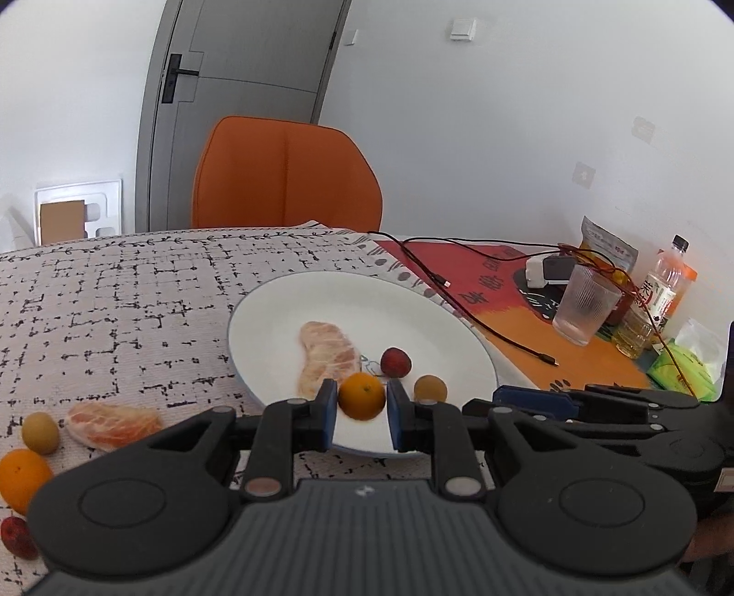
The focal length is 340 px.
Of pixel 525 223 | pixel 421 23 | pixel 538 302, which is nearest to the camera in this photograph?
pixel 538 302

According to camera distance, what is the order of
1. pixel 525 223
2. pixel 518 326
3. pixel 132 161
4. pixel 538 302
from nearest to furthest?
pixel 518 326, pixel 538 302, pixel 525 223, pixel 132 161

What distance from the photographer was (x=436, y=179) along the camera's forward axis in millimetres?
1038

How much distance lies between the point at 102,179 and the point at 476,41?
1565mm

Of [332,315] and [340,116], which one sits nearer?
[332,315]

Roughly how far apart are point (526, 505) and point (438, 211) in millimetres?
1078

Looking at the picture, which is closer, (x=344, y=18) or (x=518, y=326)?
(x=518, y=326)

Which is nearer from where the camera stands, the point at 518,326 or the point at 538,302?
the point at 518,326

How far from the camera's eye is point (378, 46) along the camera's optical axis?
1.127m

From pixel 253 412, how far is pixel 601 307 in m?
0.454

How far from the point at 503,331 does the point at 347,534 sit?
0.400 metres

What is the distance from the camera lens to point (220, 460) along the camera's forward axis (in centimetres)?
7.4

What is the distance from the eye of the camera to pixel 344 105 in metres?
1.359

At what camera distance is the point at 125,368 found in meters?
0.199

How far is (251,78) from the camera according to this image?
4.069 feet

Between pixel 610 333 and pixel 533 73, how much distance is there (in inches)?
27.69

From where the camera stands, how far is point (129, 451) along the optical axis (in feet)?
0.197

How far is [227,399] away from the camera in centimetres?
21.2

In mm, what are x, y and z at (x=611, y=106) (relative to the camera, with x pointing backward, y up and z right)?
(-543, 473, 584)

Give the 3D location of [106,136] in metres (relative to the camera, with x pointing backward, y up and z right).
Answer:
(-1.014, 0.733, -1.113)

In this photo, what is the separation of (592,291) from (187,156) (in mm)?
1570

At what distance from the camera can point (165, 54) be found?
3.128ft

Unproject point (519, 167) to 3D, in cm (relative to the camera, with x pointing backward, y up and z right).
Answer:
(-79.2, 37.1, 41.2)
